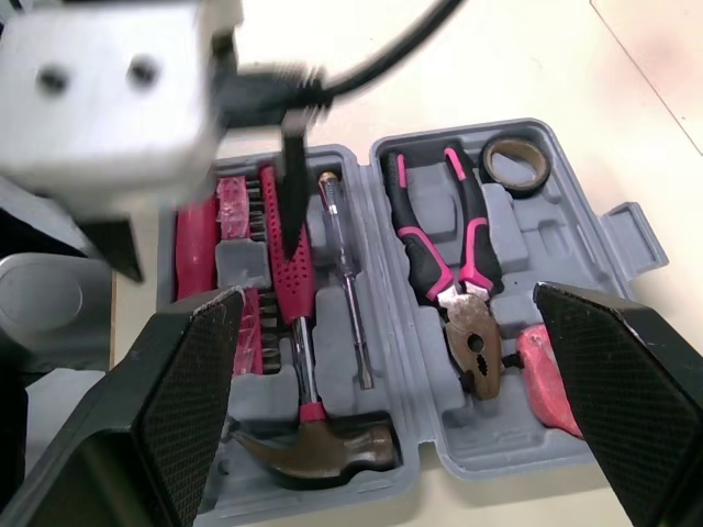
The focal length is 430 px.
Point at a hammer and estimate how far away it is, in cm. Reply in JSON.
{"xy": [323, 460], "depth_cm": 19.5}
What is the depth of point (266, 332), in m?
0.227
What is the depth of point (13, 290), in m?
0.311
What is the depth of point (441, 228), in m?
0.249
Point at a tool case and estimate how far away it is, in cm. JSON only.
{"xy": [547, 236], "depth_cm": 24.8}
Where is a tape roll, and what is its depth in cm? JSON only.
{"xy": [516, 148], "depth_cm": 27.4}
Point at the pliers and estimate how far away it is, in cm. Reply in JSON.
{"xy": [472, 332], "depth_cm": 21.8}
